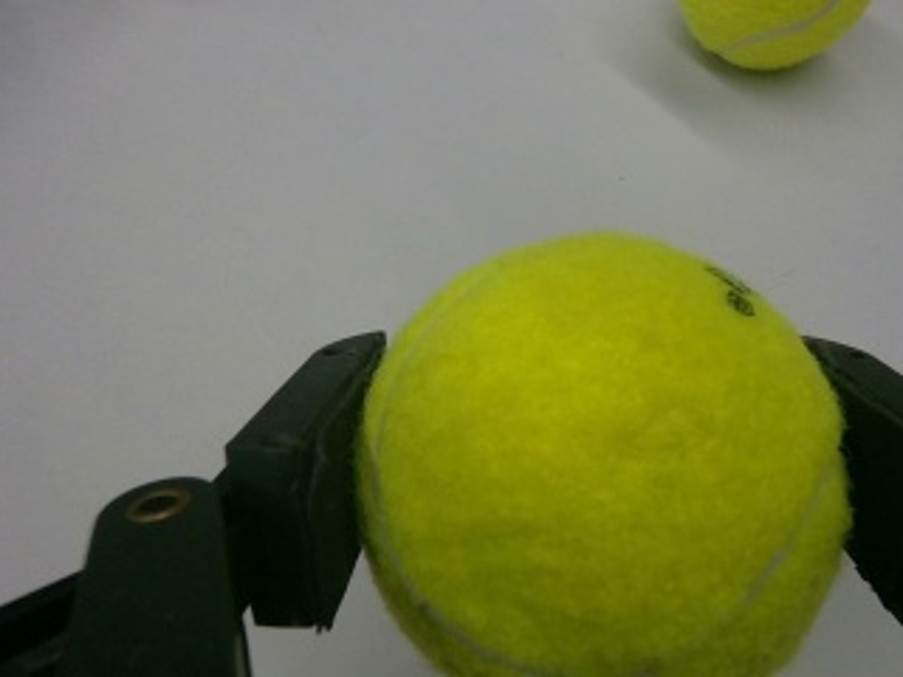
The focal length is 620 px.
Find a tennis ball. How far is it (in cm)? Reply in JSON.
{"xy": [605, 483], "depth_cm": 6.4}
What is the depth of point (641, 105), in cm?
21.2
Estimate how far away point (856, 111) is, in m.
0.212
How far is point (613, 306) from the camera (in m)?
0.072
